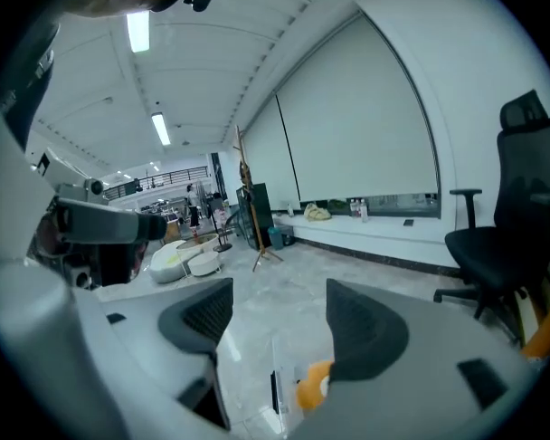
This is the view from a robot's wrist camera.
The 3D distance between the point at (x=289, y=293) and the point at (x=293, y=150) comes to 1.9 meters.
Relative to the camera, the point at (x=184, y=109) sits at a depth of 1.9 meters.
The depth of the point at (x=222, y=126) is 3.0 meters.
The distance between the lens and the point at (x=293, y=150) is 1.9 meters.
